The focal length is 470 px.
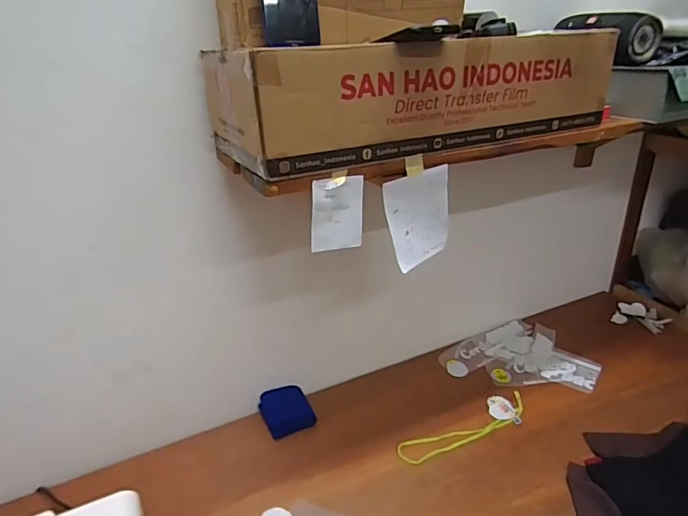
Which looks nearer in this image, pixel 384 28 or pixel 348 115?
pixel 348 115

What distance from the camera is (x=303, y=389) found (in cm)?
118.7

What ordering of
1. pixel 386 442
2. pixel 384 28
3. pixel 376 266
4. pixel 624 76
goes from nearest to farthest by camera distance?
pixel 384 28 → pixel 624 76 → pixel 386 442 → pixel 376 266

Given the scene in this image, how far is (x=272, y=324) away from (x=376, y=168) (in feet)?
1.997

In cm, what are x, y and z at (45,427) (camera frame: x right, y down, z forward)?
(-59.0, 33.5, 92.8)

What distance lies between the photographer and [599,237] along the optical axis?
1.512 meters

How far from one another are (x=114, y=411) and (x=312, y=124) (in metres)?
0.786

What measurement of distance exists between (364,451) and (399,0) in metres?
0.878

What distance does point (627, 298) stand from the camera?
5.064ft

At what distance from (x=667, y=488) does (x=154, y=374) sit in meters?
1.061

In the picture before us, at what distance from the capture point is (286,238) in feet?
3.676

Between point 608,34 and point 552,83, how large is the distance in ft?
0.440

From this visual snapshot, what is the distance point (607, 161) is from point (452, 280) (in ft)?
1.882

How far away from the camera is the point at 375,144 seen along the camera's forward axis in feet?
2.149

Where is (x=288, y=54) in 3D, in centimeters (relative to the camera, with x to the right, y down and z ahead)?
(-6.6, -24.1, 55.6)

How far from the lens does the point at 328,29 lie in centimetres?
67.2

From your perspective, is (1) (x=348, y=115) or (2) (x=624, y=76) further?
(2) (x=624, y=76)

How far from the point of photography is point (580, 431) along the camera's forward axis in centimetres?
106.8

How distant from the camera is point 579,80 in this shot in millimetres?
775

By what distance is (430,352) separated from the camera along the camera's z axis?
1.331m

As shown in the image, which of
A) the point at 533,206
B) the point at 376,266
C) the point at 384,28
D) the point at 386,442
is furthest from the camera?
the point at 533,206

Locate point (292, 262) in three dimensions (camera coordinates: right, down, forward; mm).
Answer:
(-125, 12, 1141)

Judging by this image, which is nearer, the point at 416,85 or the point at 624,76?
the point at 416,85
